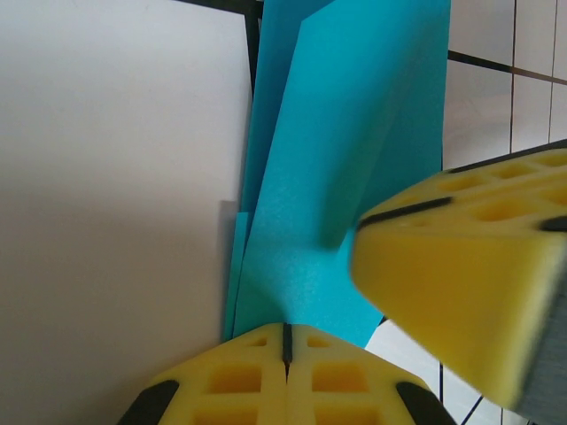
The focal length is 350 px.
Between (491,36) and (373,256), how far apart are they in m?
0.169

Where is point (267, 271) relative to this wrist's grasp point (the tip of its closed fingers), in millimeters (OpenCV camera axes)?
(-5, -20, -6)

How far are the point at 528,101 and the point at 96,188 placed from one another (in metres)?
0.274

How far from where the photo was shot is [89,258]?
63 millimetres

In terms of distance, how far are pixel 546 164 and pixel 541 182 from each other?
0.058 ft

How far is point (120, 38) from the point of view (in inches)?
2.49

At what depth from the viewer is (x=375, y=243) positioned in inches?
3.08

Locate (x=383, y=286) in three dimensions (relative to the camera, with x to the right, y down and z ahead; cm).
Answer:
(2.3, 1.6, 7.8)

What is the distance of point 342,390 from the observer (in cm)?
7.4

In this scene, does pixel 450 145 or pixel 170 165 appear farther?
pixel 450 145

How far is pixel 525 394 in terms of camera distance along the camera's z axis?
0.062 m

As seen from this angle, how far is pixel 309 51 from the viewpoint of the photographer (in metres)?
0.087

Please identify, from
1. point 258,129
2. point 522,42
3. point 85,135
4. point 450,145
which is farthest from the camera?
point 522,42

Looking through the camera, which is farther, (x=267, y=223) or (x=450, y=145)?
(x=450, y=145)

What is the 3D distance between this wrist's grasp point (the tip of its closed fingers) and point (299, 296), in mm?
13

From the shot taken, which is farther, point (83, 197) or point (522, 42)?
point (522, 42)

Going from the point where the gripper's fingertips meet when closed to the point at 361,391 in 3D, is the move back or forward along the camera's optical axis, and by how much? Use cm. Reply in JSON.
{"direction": "back", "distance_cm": 2.7}

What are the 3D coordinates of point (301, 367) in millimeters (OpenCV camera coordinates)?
(4, 30, 69)

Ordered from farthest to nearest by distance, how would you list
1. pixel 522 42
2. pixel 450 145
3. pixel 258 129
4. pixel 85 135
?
pixel 522 42 > pixel 450 145 > pixel 258 129 > pixel 85 135

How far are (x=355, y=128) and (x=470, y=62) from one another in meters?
0.109

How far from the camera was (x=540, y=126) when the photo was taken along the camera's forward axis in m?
0.261

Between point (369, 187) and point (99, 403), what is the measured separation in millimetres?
86

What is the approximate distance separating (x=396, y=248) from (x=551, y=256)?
2.7 cm

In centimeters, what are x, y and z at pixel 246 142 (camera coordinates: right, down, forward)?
(-0.8, -1.7, 8.4)

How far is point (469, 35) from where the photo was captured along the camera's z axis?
16.3 centimetres

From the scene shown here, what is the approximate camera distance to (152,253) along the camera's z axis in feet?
0.233

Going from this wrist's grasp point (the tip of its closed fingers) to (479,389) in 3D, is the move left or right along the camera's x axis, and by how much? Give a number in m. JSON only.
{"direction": "right", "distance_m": 0.036}
